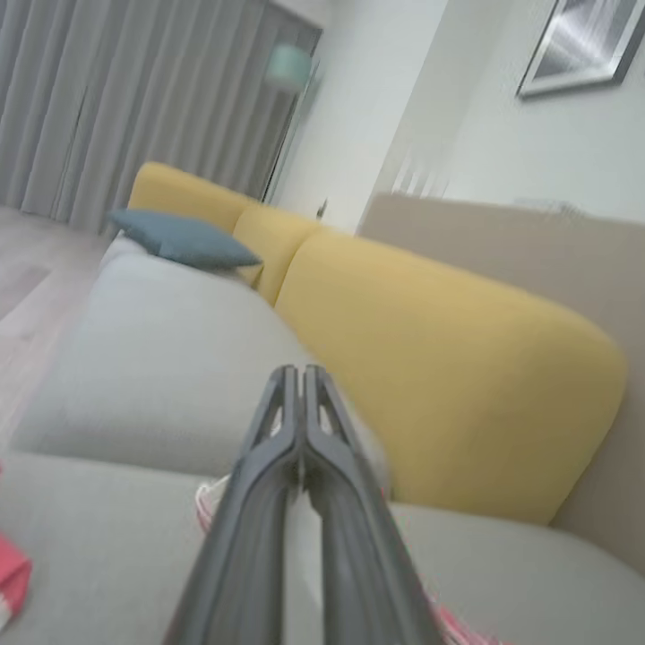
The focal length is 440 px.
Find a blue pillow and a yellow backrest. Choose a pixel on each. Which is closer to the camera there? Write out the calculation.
Blue pillow: pixel (184, 240), depth ≈ 160.2 cm
Yellow backrest: pixel (478, 373), depth ≈ 69.1 cm
Comparison: 69.1 < 160.2
Closer to the camera: yellow backrest
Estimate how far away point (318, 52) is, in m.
3.29
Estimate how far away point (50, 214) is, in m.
3.23
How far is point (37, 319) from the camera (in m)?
1.52
